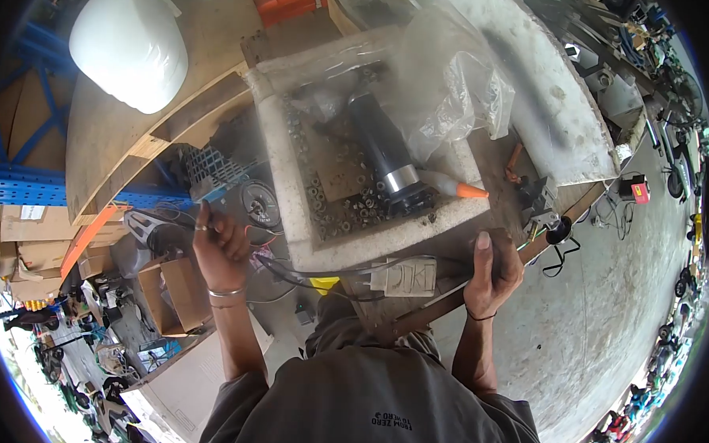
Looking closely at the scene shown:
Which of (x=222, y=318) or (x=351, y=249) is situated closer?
(x=351, y=249)

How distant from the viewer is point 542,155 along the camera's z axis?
0.272 meters

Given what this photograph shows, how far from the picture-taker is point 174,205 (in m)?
1.171

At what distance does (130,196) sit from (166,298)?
764mm

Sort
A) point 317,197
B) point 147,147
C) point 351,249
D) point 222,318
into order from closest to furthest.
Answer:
point 351,249, point 317,197, point 222,318, point 147,147

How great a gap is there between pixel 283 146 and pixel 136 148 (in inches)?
19.47

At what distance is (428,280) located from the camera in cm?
28.3

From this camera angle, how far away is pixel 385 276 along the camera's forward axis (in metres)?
0.290

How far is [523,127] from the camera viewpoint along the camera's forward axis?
0.284m

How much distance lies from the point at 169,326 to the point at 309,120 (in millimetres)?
1791

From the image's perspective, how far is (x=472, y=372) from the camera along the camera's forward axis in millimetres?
328

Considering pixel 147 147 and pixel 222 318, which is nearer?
pixel 222 318

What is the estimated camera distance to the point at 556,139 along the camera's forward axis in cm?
22.8

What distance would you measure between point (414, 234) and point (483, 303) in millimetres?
137

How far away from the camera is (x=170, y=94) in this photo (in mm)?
349

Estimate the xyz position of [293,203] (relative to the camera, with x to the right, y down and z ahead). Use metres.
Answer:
(-0.055, -0.016, 0.220)

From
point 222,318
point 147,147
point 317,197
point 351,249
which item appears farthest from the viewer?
point 147,147

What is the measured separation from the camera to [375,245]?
8.70 inches

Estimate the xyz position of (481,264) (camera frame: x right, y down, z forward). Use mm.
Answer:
(143, 49, 247)

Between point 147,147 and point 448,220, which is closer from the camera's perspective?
point 448,220

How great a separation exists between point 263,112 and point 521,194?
0.340 metres

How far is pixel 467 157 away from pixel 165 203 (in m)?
1.479

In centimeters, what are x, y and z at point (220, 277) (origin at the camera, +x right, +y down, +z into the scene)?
(-18.3, 7.8, 29.3)
